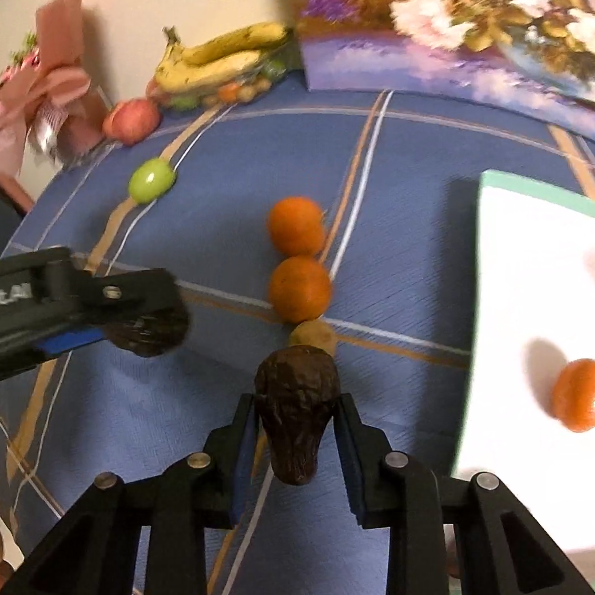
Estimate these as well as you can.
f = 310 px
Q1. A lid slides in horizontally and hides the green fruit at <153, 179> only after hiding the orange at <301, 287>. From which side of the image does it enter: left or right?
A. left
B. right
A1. B

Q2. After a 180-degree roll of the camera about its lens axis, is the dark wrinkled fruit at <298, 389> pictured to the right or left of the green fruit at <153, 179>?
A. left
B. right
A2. A

